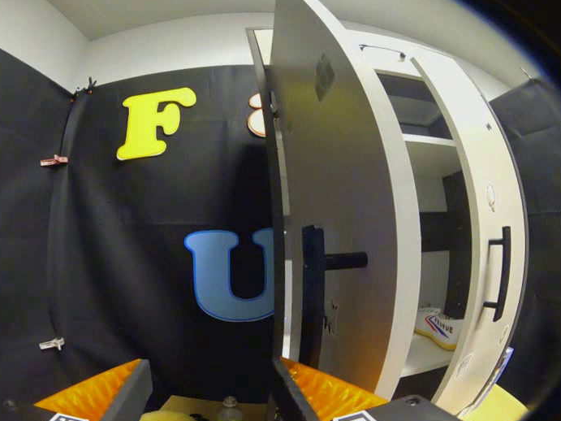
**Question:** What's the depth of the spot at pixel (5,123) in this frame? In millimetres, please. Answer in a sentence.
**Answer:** The spot at pixel (5,123) has a depth from the camera of 400 millimetres.

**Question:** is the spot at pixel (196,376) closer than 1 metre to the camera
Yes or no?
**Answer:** Yes.

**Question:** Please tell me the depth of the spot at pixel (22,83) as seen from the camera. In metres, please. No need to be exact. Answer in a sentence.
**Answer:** The estimated depth of the spot at pixel (22,83) from the camera is 0.44 metres.

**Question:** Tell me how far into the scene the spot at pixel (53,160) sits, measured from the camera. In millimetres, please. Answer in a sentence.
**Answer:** The camera sees the spot at pixel (53,160) at a depth of 615 millimetres.

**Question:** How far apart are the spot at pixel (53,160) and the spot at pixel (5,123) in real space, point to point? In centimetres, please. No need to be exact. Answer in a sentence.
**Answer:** Taking depth into account, the spot at pixel (53,160) and the spot at pixel (5,123) are 25 centimetres apart.

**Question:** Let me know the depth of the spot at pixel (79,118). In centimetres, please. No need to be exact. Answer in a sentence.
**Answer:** The distance between the lens and the spot at pixel (79,118) is 73 centimetres.

